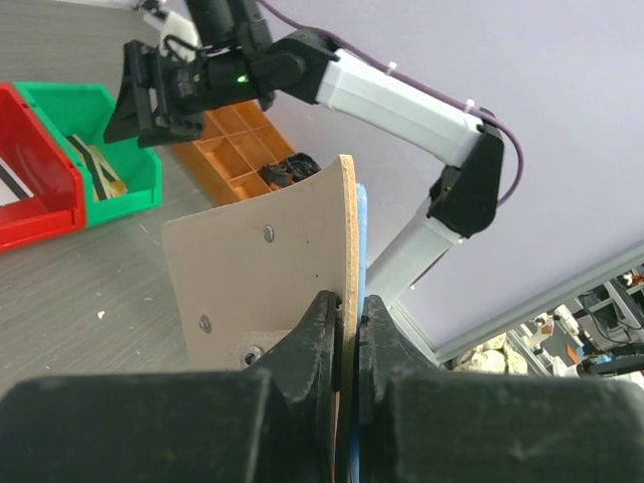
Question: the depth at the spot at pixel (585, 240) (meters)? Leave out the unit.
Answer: 0.785

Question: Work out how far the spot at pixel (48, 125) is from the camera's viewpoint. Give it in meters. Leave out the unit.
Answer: 0.532

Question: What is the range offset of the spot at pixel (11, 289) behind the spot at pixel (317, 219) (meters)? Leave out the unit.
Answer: 0.338

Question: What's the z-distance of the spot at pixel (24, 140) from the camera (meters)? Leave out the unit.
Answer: 0.533

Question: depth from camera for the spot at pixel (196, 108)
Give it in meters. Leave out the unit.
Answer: 0.517

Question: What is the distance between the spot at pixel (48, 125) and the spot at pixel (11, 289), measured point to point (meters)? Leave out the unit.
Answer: 0.194

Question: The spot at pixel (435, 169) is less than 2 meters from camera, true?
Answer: Yes

